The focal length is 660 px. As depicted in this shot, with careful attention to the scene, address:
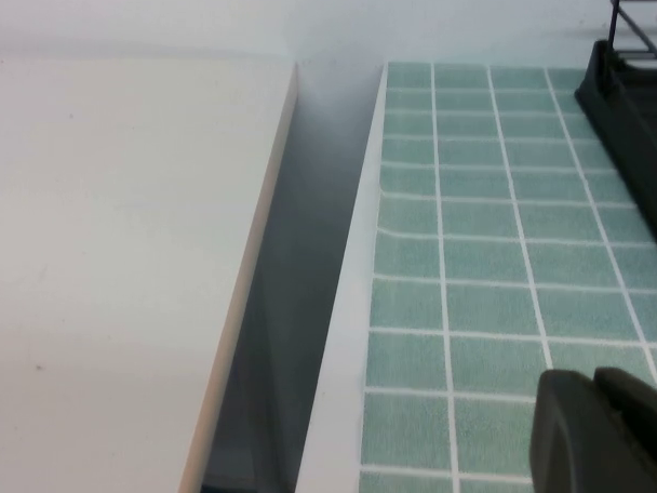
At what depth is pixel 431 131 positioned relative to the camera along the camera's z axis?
53.9 cm

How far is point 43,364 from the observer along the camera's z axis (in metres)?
0.382

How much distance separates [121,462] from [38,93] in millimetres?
483

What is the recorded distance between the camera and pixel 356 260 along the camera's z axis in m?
0.408

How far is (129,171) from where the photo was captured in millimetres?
555

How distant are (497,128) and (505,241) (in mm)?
156

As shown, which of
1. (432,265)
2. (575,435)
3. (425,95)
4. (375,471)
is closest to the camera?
(575,435)

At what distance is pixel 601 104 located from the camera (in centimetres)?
51.2

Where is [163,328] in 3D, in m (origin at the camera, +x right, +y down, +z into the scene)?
(-0.101, 0.050, 0.404)

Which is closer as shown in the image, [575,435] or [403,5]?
[575,435]

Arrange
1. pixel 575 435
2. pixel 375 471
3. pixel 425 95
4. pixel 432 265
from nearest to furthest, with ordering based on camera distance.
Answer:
pixel 575 435 < pixel 375 471 < pixel 432 265 < pixel 425 95

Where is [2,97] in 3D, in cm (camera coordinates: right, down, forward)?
(-33.0, -15.1, 67.7)

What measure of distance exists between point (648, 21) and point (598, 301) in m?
0.318

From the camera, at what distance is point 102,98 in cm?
66.8

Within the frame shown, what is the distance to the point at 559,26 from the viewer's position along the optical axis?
60.7cm

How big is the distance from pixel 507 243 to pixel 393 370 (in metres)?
0.130

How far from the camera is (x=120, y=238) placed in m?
0.481

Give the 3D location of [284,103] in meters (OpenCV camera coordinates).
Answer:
(-0.043, -0.142, 0.653)

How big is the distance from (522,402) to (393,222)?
16.0 cm

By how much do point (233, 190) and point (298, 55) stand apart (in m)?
0.232

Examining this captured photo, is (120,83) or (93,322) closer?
(93,322)

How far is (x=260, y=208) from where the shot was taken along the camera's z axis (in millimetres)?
519
